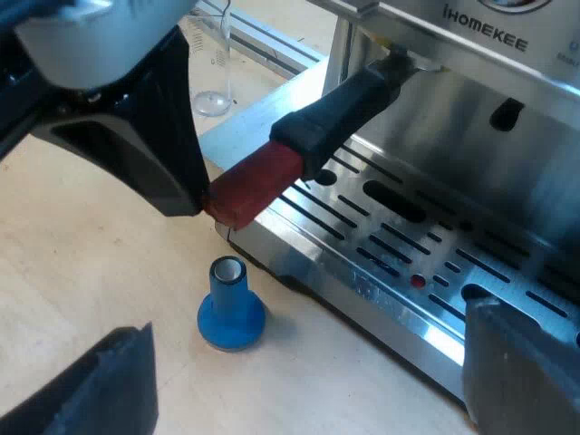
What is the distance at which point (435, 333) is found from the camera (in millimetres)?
363

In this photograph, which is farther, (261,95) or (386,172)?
(261,95)

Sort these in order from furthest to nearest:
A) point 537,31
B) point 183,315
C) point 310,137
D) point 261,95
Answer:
1. point 261,95
2. point 183,315
3. point 310,137
4. point 537,31

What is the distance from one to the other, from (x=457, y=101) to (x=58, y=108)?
0.969 ft

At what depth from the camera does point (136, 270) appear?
45.0cm

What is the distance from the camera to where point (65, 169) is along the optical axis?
0.523 m

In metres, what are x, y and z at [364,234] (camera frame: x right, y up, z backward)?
(0.050, -0.005, -0.412)

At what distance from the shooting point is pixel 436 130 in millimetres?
427

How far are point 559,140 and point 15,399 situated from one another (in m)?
0.400

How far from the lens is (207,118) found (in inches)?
22.97

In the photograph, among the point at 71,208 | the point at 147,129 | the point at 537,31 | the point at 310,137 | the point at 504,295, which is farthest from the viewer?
the point at 71,208

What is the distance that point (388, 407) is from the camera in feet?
1.262

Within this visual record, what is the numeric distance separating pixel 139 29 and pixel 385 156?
0.371 meters

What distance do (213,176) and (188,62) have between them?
26.7cm

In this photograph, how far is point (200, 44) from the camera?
0.522 m

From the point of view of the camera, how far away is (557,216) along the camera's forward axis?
0.396m

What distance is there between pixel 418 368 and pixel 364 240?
0.101m

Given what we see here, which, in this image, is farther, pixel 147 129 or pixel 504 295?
pixel 504 295

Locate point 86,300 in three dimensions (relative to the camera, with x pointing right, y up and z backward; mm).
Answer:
(-163, -56, -430)

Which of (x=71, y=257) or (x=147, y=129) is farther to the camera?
(x=71, y=257)

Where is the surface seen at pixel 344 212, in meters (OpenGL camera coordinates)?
(0.036, 0.012, -0.426)

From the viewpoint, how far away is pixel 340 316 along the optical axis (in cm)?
43.0

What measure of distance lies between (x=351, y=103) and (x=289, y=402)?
0.212 meters
